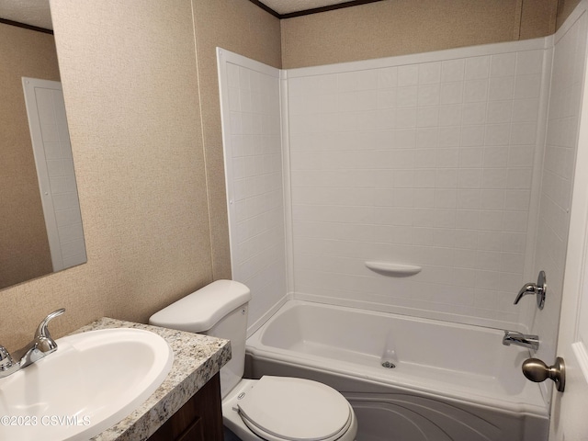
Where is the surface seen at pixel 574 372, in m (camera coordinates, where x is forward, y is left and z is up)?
(0.71, -0.51, -0.28)

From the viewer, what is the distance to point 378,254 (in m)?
2.52

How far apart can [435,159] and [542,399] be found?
4.23 ft

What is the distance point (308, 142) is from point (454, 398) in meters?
1.65

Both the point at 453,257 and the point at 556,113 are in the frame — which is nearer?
the point at 556,113

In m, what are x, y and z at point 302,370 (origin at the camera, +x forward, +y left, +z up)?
(1.99, -0.04, -0.76)

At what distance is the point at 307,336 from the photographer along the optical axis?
271 cm

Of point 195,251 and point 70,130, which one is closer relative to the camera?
point 70,130

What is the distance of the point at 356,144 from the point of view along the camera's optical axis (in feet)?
7.98

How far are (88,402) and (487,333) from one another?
2089mm

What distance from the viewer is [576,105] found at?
1.42 metres

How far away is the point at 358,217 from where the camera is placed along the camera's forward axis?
252cm

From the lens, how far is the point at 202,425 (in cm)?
110

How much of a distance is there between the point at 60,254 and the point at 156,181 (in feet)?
1.53

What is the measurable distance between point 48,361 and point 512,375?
217cm

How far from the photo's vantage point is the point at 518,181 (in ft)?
6.95

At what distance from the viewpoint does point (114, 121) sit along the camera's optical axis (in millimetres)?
1370

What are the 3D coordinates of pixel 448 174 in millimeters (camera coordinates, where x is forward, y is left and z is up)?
(2252, -892, 267)

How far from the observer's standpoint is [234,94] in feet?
6.66

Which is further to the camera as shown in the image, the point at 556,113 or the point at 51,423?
the point at 556,113

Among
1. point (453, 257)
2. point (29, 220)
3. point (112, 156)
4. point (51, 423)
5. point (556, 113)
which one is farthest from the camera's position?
point (453, 257)

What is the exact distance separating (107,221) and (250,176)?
974mm

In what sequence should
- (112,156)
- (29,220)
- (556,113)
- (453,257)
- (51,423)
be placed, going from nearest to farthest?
(51,423) → (29,220) → (112,156) → (556,113) → (453,257)
